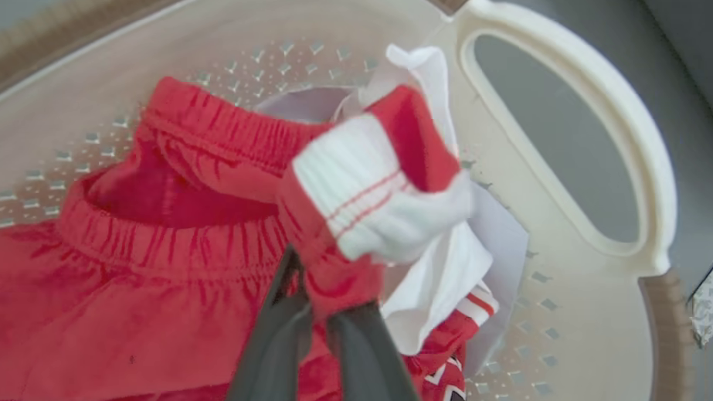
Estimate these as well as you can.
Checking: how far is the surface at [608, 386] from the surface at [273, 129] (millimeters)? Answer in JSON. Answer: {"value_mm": 162}
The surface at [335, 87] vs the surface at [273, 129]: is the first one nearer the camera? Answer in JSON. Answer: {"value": false}
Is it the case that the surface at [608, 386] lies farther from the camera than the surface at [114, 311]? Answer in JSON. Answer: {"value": true}
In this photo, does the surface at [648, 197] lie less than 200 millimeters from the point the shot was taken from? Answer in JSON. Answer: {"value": true}
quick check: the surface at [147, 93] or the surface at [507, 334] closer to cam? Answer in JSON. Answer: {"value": "surface at [147, 93]"}
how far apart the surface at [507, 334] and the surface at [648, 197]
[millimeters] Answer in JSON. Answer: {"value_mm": 96}
